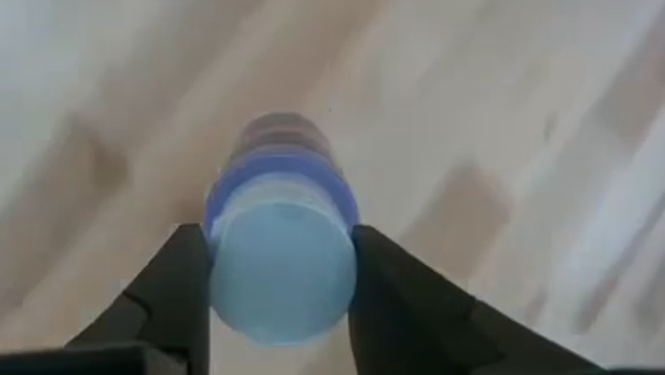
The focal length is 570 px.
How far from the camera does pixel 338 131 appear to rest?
0.962ft

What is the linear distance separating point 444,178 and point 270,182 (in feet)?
0.750

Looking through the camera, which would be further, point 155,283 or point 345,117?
point 345,117

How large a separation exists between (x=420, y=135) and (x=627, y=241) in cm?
15.7

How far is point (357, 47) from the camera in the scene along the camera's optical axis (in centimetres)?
29.3

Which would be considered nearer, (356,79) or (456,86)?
(356,79)

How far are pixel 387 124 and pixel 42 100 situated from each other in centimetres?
17.2

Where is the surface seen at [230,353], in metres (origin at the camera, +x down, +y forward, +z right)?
(0.082, 0.280, -0.051)

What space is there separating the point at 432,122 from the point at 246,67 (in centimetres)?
10.7

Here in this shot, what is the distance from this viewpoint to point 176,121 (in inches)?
10.22

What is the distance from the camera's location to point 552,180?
1.141 feet

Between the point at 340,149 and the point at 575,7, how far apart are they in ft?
0.553

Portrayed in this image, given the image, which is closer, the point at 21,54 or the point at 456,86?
the point at 21,54

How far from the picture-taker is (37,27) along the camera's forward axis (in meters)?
0.231

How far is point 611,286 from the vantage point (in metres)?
0.372

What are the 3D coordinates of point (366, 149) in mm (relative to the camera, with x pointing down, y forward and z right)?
(-20, 300, 17)

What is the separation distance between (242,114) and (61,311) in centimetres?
12.5

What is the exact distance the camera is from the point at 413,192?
0.313 metres

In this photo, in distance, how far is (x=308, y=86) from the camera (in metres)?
0.284

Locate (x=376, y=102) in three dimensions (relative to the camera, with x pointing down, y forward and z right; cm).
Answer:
(-4.5, 30.0, 2.2)

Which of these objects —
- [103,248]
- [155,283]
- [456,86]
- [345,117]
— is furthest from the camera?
[456,86]

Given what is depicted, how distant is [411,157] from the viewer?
0.311 meters

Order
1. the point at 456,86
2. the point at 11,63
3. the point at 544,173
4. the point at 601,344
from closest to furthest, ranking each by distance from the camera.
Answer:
the point at 11,63 → the point at 456,86 → the point at 544,173 → the point at 601,344
